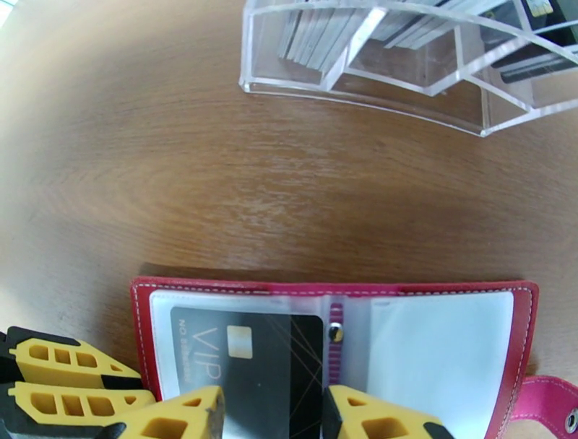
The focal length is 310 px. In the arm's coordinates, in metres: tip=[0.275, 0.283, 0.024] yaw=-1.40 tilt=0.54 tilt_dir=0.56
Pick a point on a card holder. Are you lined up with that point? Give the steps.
Card holder: at (141, 325)
Where the gripper would land: (293, 384)
Error right in the image ~ -0.064 m
Error up in the image ~ 0.014 m
Image right, in the arm's axes = (cos(yaw), sin(yaw)) = (cos(-1.40), sin(-1.40)) = (0.170, -0.985)
Image up, in the arm's axes = (-sin(yaw), cos(yaw)) = (0.985, 0.170)
Move = error right * image right + error up * image up = -0.064 * (0.170, -0.985) + 0.014 * (0.985, 0.170) = (0.003, 0.065) m
New position = tip + move = (0.275, 0.283) + (0.003, 0.065) = (0.278, 0.348) m
Distance to move = sqrt(0.003**2 + 0.065**2) = 0.065 m
Lined up (within 0.02 m)? 0.065 >= 0.02, so no
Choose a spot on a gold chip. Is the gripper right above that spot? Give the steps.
Gold chip: at (239, 340)
Where the gripper would land: (293, 384)
Error right in the image ~ -0.019 m
Error up in the image ~ 0.014 m
Image right, in the arm's axes = (cos(yaw), sin(yaw)) = (cos(-1.40), sin(-1.40)) = (0.170, -0.985)
Image up, in the arm's axes = (-sin(yaw), cos(yaw)) = (0.985, 0.170)
Move = error right * image right + error up * image up = -0.019 * (0.170, -0.985) + 0.014 * (0.985, 0.170) = (0.011, 0.021) m
New position = tip + move = (0.275, 0.283) + (0.011, 0.021) = (0.286, 0.304) m
Distance to move = sqrt(0.011**2 + 0.021**2) = 0.024 m
Lined up (within 0.02 m)? 0.024 >= 0.02, so no
